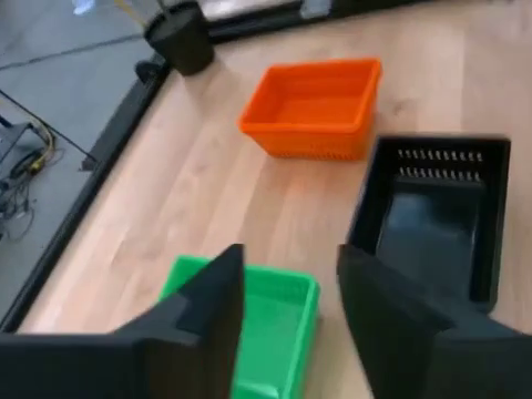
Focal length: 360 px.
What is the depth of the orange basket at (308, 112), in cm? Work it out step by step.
Real span: about 12.5 cm
Edges: (310, 63), (310, 157)
Span in the image = 157 - 63 = 94 px
Distance = focal length * real span / span in the image = 360 * 12.5 / 94 = 47.9 cm
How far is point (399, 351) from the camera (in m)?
0.069
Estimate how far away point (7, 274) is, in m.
1.957
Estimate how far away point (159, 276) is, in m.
0.460
